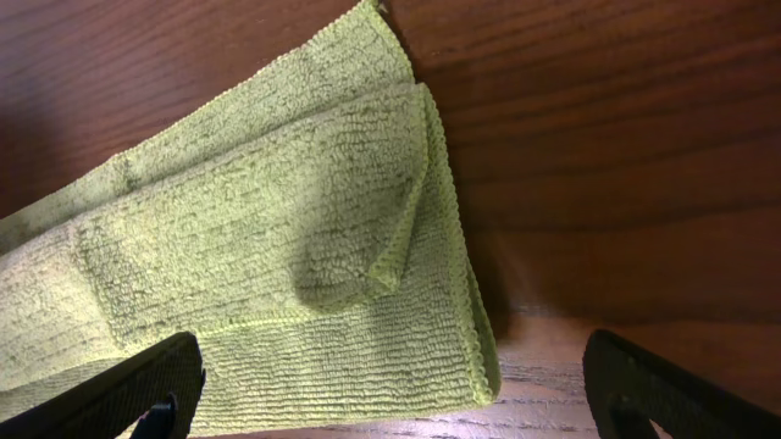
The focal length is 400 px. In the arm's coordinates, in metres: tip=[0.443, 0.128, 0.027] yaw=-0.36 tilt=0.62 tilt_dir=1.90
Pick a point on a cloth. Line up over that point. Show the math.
Cloth: pixel (259, 233)
Spot straight below the gripper: (420, 338)
Gap right in the image ~ -0.053 m
Gap up in the image ~ 0.030 m
Image right, in the arm's axes = (cos(yaw), sin(yaw)) = (cos(-0.36), sin(-0.36)) = (0.936, -0.352)
Image up, in the arm's axes = (-sin(yaw), cos(yaw)) = (0.352, 0.936)
Move = gap right * image right + gap up * image up = -0.053 * (0.936, -0.352) + 0.030 * (0.352, 0.936) = (-0.039, 0.047) m
Goal = tip + move = (0.443, 0.128) + (-0.039, 0.047) = (0.404, 0.175) m
Distance to move = sqrt((-0.039)**2 + 0.047**2) = 0.061 m
Lined up before moving (within 0.02 m)? 0.061 >= 0.02, so no
